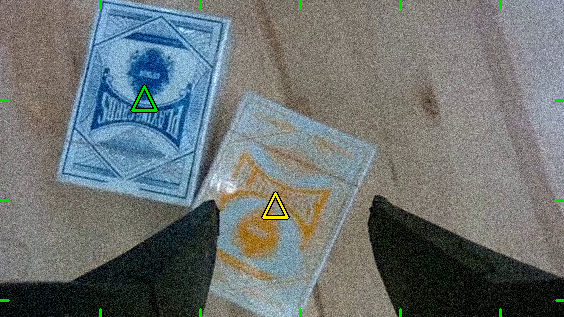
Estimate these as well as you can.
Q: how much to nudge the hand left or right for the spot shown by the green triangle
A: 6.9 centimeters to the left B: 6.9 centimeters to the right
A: A: 6.9 centimeters to the left
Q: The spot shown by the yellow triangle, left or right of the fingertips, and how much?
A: 0.8 centimeters to the left
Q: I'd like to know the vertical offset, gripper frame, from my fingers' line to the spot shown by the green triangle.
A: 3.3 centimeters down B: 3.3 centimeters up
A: B: 3.3 centimeters up
